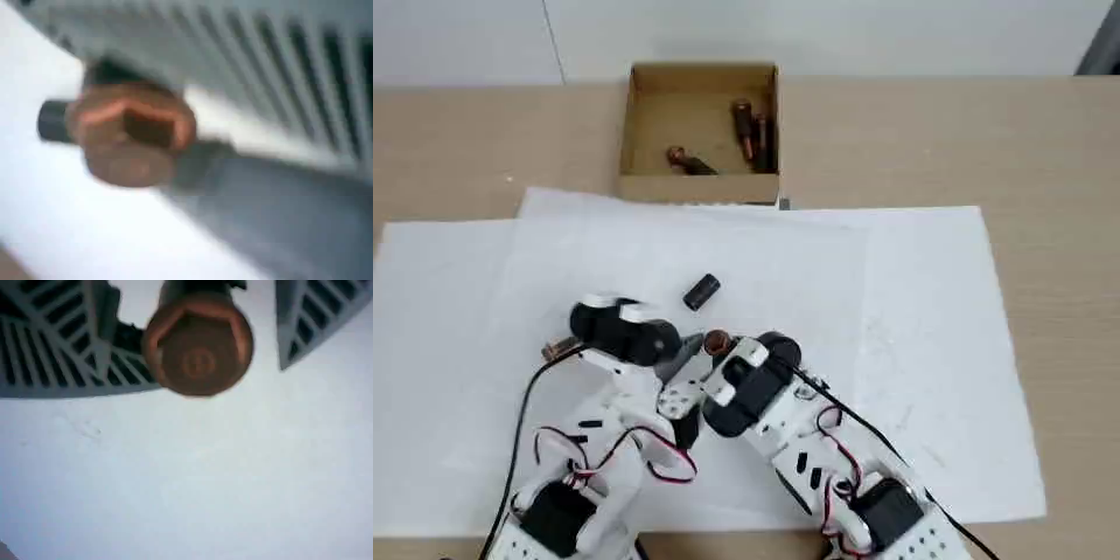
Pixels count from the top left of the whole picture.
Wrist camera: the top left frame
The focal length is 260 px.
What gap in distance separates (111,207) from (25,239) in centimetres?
5.8

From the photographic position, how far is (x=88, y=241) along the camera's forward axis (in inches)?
7.14

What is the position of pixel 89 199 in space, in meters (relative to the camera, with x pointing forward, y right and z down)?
(0.200, -0.079, 0.045)

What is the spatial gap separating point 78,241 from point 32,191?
0.054 metres

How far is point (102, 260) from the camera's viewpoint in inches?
6.92

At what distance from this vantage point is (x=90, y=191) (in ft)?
0.672

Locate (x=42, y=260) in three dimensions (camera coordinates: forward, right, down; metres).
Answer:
(0.168, -0.096, 0.077)

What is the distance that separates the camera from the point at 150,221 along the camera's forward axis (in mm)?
200

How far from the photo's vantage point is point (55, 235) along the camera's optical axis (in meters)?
0.179

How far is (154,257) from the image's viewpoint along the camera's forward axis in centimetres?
18.4

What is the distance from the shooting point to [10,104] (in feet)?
0.795

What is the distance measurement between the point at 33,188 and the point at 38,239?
40 mm

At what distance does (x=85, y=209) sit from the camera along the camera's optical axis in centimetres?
19.5

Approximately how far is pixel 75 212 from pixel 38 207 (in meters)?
0.025

